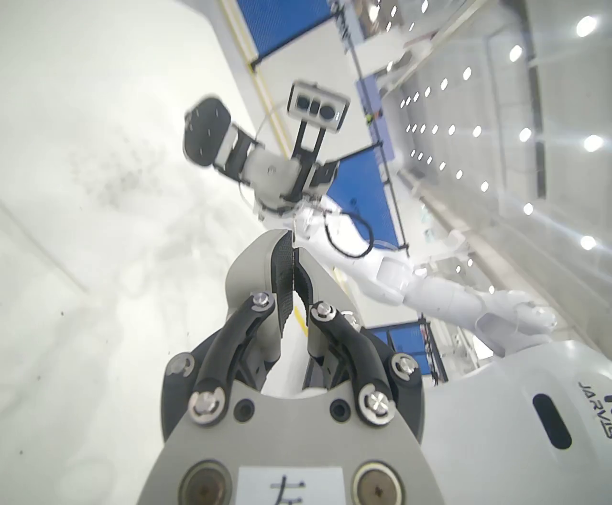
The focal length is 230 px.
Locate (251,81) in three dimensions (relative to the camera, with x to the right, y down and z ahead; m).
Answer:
(-0.502, -1.885, 2.440)

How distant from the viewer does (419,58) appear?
193.01 inches

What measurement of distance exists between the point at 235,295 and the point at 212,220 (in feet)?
1.074

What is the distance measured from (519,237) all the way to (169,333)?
6369 millimetres

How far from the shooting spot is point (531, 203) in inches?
157.39

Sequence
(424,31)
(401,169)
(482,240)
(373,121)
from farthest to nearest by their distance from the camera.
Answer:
1. (401,169)
2. (482,240)
3. (424,31)
4. (373,121)

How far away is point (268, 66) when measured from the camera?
2.474 m

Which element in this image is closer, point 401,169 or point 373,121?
point 373,121

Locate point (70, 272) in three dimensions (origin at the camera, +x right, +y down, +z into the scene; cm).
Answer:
(-20.8, 1.8, 19.8)

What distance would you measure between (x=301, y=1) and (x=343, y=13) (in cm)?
42.8

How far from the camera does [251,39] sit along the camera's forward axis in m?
2.355

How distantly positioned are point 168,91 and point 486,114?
20.157ft

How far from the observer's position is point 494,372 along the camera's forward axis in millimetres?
339

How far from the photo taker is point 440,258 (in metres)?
5.747

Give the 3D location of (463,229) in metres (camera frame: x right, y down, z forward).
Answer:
(4.198, -0.581, 5.644)

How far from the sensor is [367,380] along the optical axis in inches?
2.56

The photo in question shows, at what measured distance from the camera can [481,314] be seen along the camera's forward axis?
45.6cm

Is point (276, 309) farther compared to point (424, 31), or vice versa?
point (424, 31)

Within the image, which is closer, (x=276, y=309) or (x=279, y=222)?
(x=276, y=309)

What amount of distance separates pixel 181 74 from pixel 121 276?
0.379 meters

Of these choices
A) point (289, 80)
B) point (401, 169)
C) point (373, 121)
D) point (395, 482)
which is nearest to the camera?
point (395, 482)

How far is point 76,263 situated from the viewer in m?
0.204

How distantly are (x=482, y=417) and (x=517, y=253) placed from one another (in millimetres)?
6197
